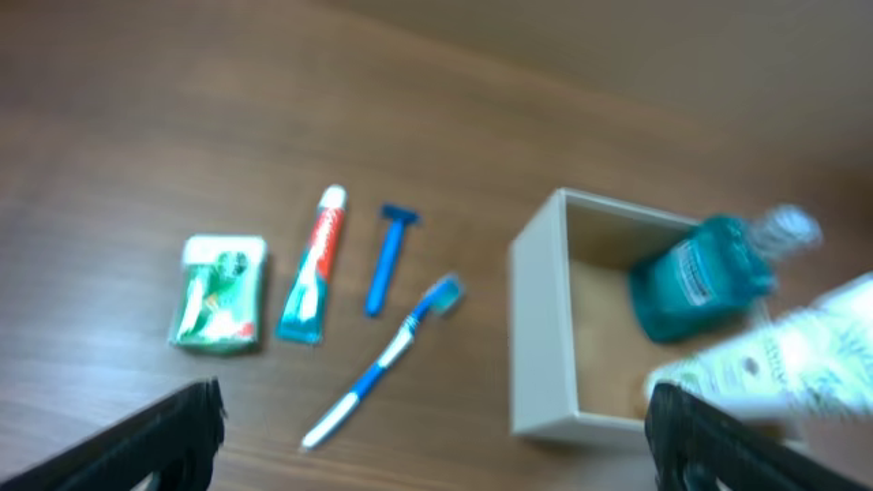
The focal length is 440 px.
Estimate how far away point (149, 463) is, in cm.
7.2
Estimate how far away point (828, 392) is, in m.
0.263
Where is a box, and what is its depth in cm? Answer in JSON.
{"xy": [555, 379], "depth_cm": 31.2}
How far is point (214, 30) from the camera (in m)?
0.505
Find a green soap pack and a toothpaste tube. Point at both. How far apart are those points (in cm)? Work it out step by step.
Green soap pack: at (216, 321), depth ~ 32.8 cm
Toothpaste tube: at (298, 328), depth ~ 35.8 cm
Offset in the image plane ~ 5.3 cm
Depth offset = 35.8 - 32.8 = 3.0 cm
Distance = sqrt(offset in the image plane**2 + depth offset**2) = sqrt(5.3**2 + 3.0**2) = 6.1 cm
